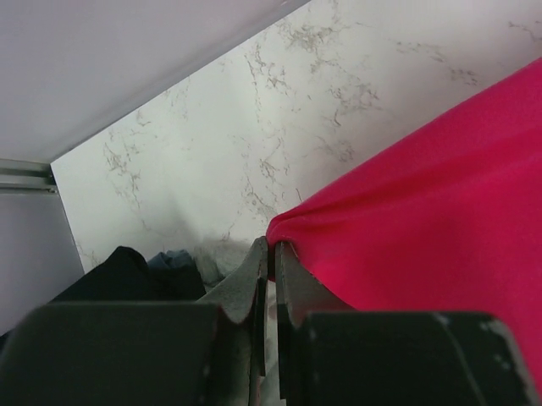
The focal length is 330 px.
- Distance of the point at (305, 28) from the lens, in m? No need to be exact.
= 0.29
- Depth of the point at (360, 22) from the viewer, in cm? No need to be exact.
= 27
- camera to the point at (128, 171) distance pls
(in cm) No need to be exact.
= 35
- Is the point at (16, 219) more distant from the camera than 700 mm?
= no
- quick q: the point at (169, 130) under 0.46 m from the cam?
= yes
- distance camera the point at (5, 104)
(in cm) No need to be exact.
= 28
